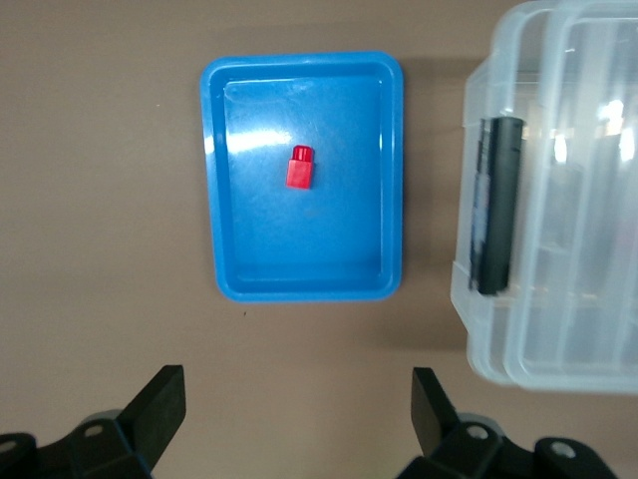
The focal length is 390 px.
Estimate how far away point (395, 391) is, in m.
0.62
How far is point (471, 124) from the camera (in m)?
0.52
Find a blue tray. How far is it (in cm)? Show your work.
Pixel: (299, 289)
Edge pixels: (301, 55), (305, 300)
Apparent size = sqrt((305 - 301)^2 + (300 - 55)^2) = 245 px
Actual size ≈ 33.1 cm
Depth = focal length * actual size / apparent size = 390 * 33.1 / 245 = 52.7 cm
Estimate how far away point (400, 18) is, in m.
0.50
